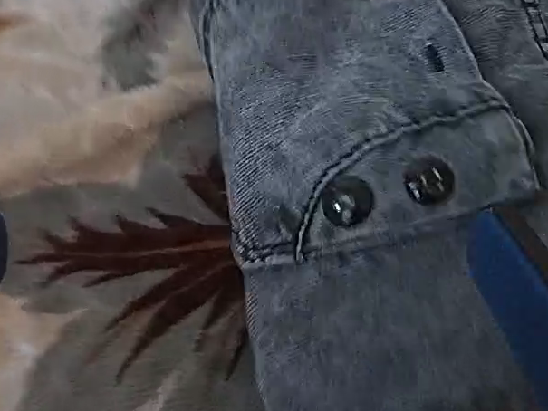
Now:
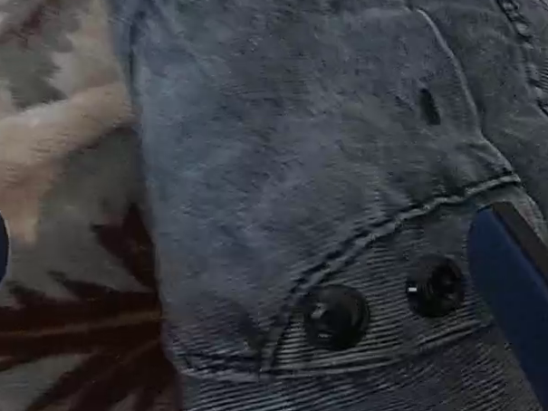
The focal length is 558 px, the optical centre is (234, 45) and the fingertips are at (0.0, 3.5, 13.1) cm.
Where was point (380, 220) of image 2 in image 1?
[383, 131]
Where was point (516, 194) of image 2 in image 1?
[503, 117]
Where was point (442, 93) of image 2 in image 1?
[445, 48]
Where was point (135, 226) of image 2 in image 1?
[216, 173]
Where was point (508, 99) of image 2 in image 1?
[512, 52]
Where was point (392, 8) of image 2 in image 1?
out of view
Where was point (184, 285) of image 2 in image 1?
[242, 194]
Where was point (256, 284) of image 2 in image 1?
[290, 182]
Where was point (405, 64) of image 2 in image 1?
[415, 29]
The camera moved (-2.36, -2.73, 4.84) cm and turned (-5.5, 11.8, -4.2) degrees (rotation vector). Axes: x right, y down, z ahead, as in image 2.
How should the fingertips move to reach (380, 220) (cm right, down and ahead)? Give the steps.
Match in image 1: (383, 131)
Lens distortion: significant, but it mostly cancels in the depth
With the camera's turn undone = (383, 131) rotated by (5.5, -11.8, 4.2) degrees = (259, 81)
Parallax in y = 81 - 220 = -139 px
Pixels from centre = 81 - 45 = 36 px
Depth = (focal length · move down - pixels from centre · move ahead) / parallax = (558 · (-2.73) - 36 · 4.84) / (-139) = (-1523.34 - 174.24) / (-139) = -1697.58 / (-139) = 12.2 cm
Right of the camera ≈ 3.4 cm
Down from the camera ≈ 4.0 cm
Offset = (right, down, depth) - fingertips = (3.4, 4.0, 12.2) - (0.0, 3.5, 13.1) = (3.4, 0.5, -0.9) cm
Would closing now pinch that exact spot? maybe
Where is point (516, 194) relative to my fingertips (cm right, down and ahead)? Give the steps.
Match in image 1: (503, 117)
Lens distortion: significant, but it mostly cancels in the depth
With the camera's turn undone = (503, 117) rotated by (5.5, -11.8, 4.2) degrees = (367, 74)
Parallax in x = 367 - 516 = -149 px
Pixels from centre = 367 - 234 = 133 px
Depth = (focal length · move right - pixels from centre · move ahead) / parallax = (558 · (-2.36) - 133 · 4.84) / (-149) = (-1316.88 - 643.72) / (-149) = -1960.6 / (-149) = 13.2 cm
Right of the camera ≈ 7.6 cm
Down from the camera ≈ 4.0 cm
Offset = (right, down, depth) - fingertips = (7.6, 4.0, 13.2) - (0.0, 3.5, 13.1) = (7.6, 0.5, 0.1) cm
Would closing now pinch that exact spot? no
